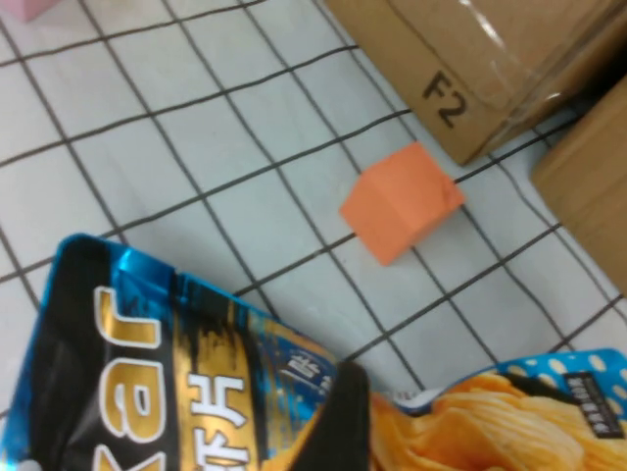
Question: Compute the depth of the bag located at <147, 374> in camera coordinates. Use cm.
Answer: 18.6 centimetres

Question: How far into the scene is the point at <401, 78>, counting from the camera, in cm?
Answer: 31.7 centimetres

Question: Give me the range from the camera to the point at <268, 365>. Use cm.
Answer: 19.3 centimetres

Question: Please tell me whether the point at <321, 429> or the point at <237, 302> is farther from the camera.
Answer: the point at <237, 302>

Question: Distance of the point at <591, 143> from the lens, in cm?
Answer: 28.1 centimetres

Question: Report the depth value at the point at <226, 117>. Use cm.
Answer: 28.7 centimetres

